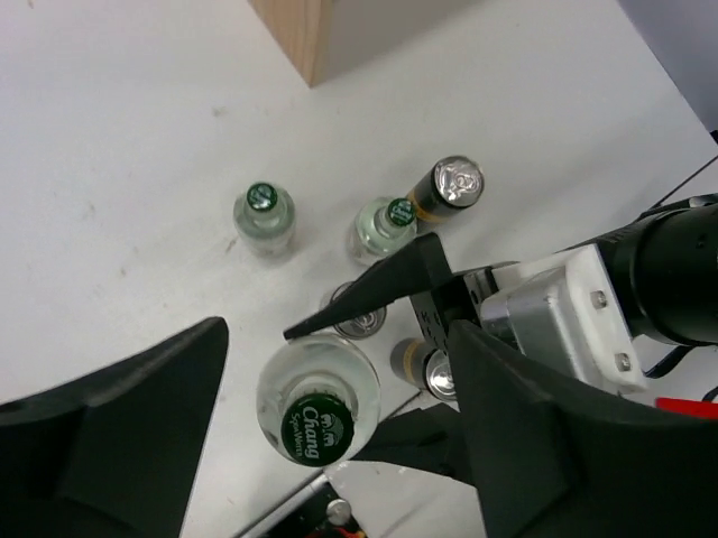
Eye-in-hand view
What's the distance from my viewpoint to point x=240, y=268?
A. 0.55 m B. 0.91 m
A.
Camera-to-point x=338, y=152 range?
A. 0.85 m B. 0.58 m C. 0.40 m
B.
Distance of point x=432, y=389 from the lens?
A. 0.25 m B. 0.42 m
B.
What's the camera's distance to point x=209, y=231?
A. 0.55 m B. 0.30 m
A.
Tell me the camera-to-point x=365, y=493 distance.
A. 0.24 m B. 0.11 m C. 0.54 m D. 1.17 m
C.
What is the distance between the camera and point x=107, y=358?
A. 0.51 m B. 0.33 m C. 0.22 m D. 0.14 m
A.
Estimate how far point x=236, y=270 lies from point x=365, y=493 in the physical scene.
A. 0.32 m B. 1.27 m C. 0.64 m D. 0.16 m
A.
